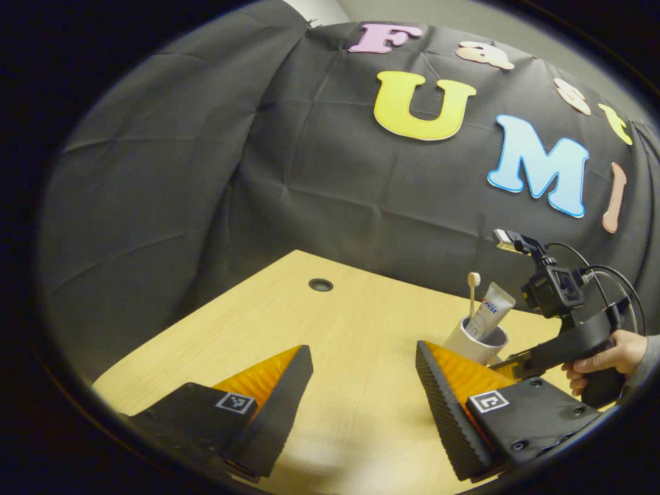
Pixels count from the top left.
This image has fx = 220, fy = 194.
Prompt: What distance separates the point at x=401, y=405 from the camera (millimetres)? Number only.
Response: 231

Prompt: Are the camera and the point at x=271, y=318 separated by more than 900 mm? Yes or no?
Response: No

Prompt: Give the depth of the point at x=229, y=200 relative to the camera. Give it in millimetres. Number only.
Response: 900

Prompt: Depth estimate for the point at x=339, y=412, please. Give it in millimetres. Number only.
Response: 213

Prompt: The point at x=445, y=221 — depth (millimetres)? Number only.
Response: 624

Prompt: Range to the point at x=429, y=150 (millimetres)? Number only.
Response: 602

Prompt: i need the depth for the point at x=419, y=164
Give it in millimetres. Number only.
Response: 623

